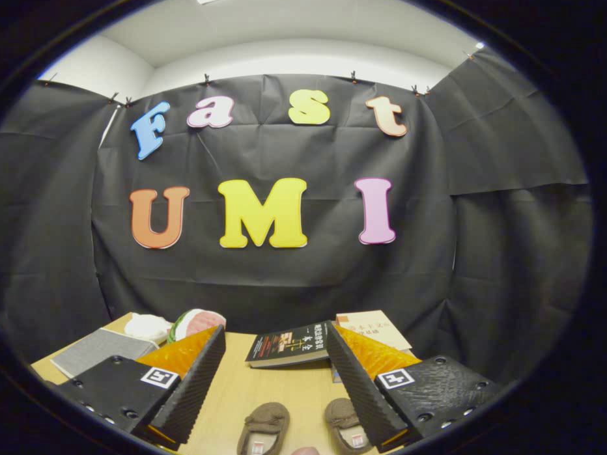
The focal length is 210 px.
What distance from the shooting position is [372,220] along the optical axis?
2.752 feet

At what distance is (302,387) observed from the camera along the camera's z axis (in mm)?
388

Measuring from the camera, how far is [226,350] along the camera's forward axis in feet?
1.80

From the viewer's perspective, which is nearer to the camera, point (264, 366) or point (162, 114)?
point (264, 366)

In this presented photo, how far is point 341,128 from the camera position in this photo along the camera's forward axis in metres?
0.84

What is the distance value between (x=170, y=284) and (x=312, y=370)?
2.372 ft

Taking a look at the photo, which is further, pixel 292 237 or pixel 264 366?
pixel 292 237

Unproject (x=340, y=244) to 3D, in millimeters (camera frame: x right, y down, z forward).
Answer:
(147, 76, 829)

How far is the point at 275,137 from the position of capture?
0.82m

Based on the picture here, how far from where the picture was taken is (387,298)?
33.47 inches

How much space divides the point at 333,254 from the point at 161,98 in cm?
136.1

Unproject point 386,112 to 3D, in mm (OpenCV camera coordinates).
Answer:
(429, -660, 835)

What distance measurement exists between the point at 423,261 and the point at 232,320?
0.91m

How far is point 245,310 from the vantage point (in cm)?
79.4

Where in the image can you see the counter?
(247,393)

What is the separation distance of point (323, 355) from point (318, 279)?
1.309ft

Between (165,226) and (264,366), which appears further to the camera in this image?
(165,226)

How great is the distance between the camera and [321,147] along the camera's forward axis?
0.84 m
